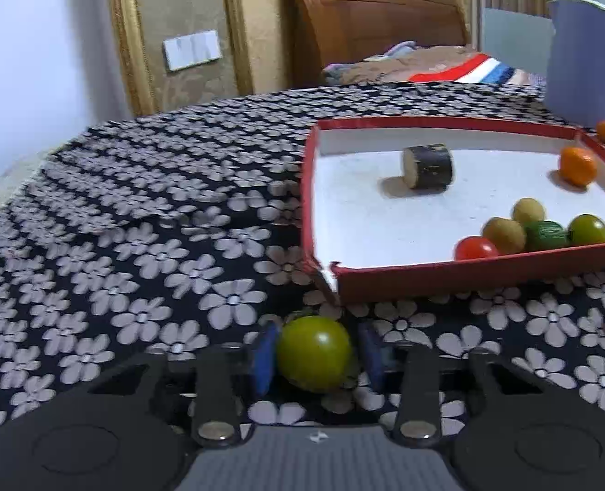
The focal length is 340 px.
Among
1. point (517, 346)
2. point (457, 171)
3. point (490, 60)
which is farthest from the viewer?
point (490, 60)

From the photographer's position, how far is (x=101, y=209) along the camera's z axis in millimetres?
307

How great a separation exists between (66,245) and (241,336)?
0.209m

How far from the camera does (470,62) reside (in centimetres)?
136.6

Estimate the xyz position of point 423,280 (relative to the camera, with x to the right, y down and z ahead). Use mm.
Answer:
(61, 18, 167)

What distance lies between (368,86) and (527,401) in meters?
0.592

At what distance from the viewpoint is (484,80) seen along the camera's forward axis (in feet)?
4.278

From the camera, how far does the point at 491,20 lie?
8.295 ft

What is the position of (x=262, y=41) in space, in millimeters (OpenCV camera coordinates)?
(-144, -699, 1027)

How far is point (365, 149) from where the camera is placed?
31.7cm

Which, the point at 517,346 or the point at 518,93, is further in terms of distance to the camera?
the point at 518,93

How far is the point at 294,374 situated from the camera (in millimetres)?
131

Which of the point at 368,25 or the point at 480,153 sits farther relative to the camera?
the point at 368,25

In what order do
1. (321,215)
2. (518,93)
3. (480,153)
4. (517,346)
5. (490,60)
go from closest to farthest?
(517,346) → (321,215) → (480,153) → (518,93) → (490,60)

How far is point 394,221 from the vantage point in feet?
0.775

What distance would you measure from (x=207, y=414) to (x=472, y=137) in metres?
0.342

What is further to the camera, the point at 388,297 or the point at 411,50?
the point at 411,50

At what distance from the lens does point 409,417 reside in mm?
63

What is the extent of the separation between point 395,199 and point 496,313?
12.1cm

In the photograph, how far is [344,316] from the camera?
17.9cm

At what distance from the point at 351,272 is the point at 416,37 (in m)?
1.869

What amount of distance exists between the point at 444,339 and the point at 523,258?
2.42 inches

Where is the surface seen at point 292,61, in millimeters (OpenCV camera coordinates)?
(-44, -683, 1154)
